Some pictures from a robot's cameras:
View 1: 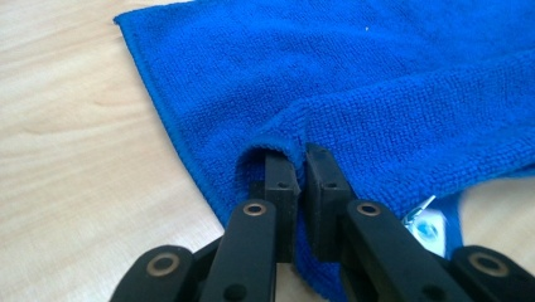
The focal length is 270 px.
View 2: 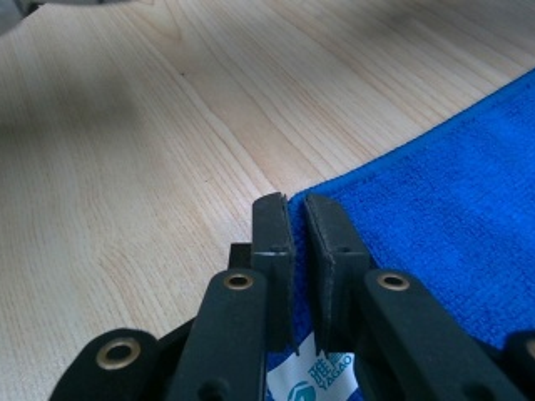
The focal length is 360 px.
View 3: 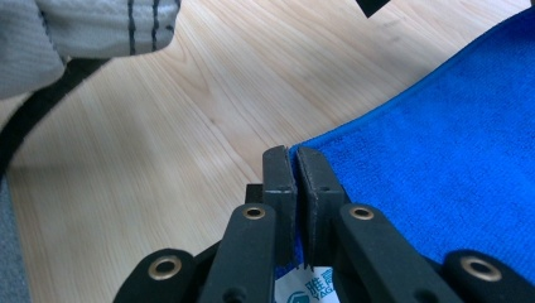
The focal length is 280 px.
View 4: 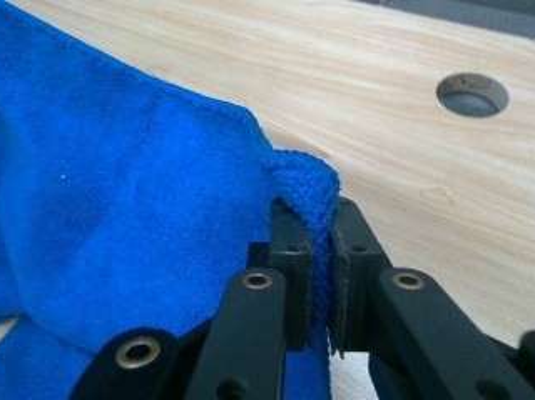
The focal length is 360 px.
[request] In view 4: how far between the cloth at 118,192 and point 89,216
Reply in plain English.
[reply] That's roughly 1.9 centimeters.
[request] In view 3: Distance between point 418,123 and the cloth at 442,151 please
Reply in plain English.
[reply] Around 2.4 centimeters.
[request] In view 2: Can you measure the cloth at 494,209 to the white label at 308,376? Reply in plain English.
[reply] Close to 9.4 centimeters.
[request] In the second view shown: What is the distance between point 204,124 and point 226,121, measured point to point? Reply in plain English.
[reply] It's about 1.0 centimeters.
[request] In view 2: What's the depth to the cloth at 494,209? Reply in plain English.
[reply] Looks like 13.1 centimeters.
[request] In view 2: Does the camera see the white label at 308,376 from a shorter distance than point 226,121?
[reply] Yes.
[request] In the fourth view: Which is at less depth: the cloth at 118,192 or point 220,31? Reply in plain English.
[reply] Closer: the cloth at 118,192
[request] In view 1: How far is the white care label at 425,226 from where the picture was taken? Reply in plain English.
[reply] Roughly 9.3 centimeters.
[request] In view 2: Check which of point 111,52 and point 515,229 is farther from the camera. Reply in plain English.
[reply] I think point 111,52.
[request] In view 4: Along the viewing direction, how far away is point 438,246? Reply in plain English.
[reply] 20.1 centimeters from the camera.
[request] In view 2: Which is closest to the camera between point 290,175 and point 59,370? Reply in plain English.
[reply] Point 59,370, by the look of it.
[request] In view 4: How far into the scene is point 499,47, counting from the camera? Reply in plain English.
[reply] That's 28.7 centimeters.
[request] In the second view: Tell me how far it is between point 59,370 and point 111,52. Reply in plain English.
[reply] That's roughly 15.2 centimeters.
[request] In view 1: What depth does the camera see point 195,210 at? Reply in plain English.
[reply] Looks like 10.6 centimeters.
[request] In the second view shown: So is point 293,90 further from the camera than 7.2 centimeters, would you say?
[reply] Yes.
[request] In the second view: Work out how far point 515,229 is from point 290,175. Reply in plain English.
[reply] I'd say 8.1 centimeters.
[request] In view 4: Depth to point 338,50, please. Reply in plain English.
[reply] Depth: 31.2 centimeters.
